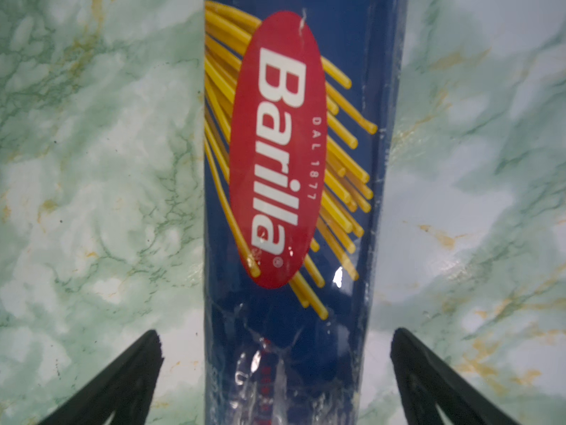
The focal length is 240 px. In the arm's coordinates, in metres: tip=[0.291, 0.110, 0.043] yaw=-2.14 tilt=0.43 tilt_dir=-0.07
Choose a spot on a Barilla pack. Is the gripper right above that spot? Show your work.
Barilla pack: pixel (302, 62)
Going straight down, the gripper lands at: (269, 343)
Gap right in the image ≈ 0.013 m
Gap up in the image ≈ 0.095 m
Image right, in the arm's axes = (cos(yaw), sin(yaw)) = (cos(-2.14), sin(-2.14)) = (-0.539, -0.842)
Image up, in the arm's axes = (-sin(yaw), cos(yaw)) = (0.842, -0.539)
Move = gap right · image right + gap up · image up = 0.013 · (-0.539, -0.842) + 0.095 · (0.842, -0.539) = (0.073, -0.062) m
Target = tip + move = (0.291, 0.110) + (0.073, -0.062) = (0.364, 0.048) m
Length of the move = √(0.073² + (-0.062)²) = 0.096 m
Lined up (within 0.02 m)? 0.096 ≥ 0.02, so no
